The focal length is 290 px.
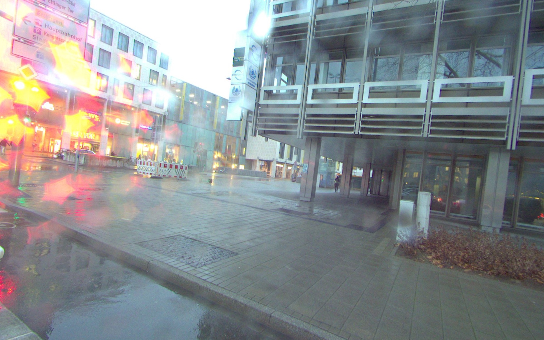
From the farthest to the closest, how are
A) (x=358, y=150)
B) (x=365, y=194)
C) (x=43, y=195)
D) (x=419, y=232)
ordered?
(x=365, y=194) → (x=358, y=150) → (x=43, y=195) → (x=419, y=232)

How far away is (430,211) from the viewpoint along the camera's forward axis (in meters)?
7.17

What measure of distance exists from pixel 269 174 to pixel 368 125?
225 ft

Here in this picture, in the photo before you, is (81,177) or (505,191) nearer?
(505,191)

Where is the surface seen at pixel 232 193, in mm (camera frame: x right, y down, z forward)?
(-1969, 1131, 14320)

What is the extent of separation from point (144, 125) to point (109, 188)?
47.2 m

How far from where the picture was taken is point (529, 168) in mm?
14953

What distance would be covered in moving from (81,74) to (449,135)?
13.5 metres

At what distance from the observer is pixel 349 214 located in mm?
11172

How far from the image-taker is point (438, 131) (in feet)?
36.8

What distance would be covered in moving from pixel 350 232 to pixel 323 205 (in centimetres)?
546

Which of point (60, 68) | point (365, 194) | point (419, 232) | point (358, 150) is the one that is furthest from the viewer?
point (365, 194)

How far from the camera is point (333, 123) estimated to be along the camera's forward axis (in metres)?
13.3

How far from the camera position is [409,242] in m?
6.26

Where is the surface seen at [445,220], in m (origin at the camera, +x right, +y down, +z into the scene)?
(7.40, 2.09, 12.16)

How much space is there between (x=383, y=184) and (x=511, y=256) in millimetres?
29268

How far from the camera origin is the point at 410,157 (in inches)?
573

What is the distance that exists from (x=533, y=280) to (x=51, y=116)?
173 feet

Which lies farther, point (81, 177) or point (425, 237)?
point (81, 177)

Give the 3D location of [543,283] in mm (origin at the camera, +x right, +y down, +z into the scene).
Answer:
(4879, 1966, 5081)

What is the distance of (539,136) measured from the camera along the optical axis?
9.80 metres

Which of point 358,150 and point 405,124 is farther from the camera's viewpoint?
point 358,150

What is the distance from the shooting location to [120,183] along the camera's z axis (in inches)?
521
